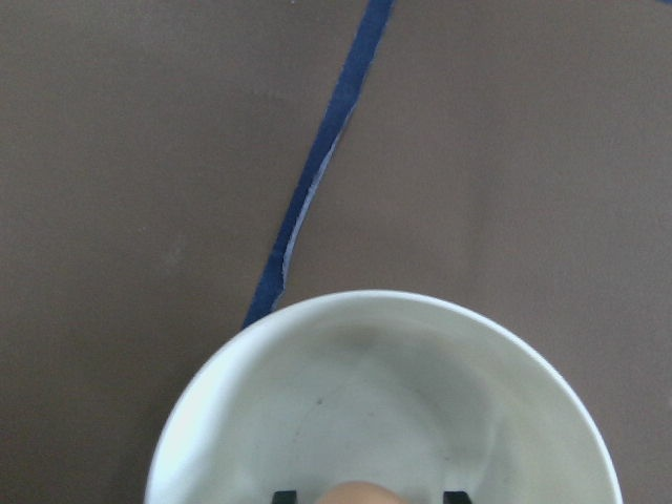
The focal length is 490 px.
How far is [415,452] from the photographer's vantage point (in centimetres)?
16.8

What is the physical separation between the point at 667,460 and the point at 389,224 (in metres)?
0.123

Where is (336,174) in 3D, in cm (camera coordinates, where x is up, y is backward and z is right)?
(3.0, -18.3, 0.0)

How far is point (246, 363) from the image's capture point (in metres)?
0.162

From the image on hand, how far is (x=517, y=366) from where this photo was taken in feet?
0.522

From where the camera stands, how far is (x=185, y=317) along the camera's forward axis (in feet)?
0.600

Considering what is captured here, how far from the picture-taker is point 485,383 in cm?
16.2

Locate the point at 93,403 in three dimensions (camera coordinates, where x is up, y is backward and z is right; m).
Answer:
(-0.056, -0.183, -0.091)

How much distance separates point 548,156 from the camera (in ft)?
0.577

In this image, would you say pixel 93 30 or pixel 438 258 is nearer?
pixel 438 258

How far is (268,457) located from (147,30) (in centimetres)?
17.0

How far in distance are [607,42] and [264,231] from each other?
14.4cm

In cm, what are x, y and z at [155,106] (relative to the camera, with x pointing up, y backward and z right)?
(5.8, -19.2, -7.1)

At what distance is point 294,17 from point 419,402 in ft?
0.498

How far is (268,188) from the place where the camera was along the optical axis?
185mm

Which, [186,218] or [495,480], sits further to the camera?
[186,218]

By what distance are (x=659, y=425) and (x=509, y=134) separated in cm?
11.3

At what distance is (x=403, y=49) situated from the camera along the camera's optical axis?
7.27 inches

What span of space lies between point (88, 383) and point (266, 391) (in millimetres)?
72

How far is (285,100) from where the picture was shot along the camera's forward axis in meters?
0.187

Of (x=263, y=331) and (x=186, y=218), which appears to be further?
(x=186, y=218)
